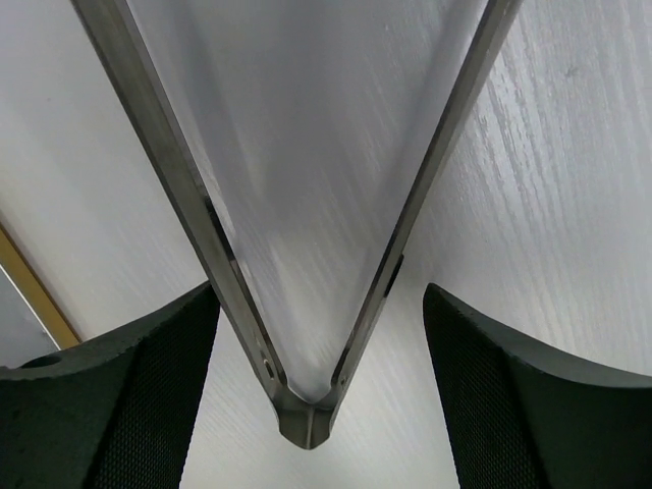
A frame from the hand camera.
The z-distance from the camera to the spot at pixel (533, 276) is 15 cm.
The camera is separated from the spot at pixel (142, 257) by 16 cm.
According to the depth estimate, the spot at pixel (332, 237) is 15 cm from the camera.
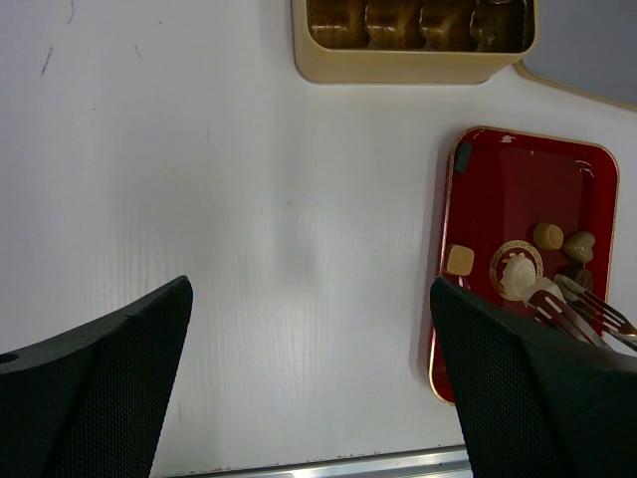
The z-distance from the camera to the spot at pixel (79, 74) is 29 cm.
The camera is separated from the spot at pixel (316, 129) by 32 cm.
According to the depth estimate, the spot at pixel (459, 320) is 12 cm from the camera.
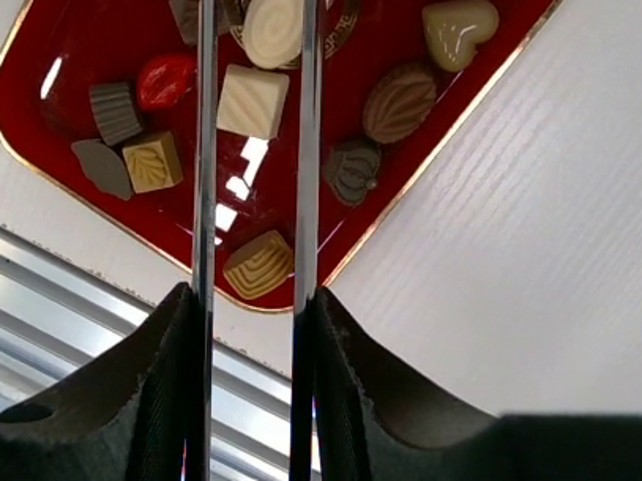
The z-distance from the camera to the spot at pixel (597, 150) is 27 cm.
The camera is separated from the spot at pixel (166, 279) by 30 cm.
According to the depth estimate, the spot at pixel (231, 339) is 31 cm from the camera.
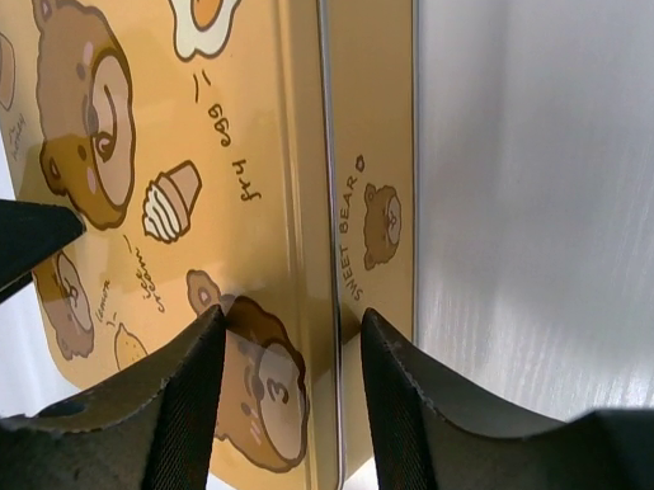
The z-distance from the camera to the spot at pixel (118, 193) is 17 cm.
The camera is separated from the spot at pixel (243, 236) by 13 cm.
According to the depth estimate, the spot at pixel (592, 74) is 13 cm from the camera.
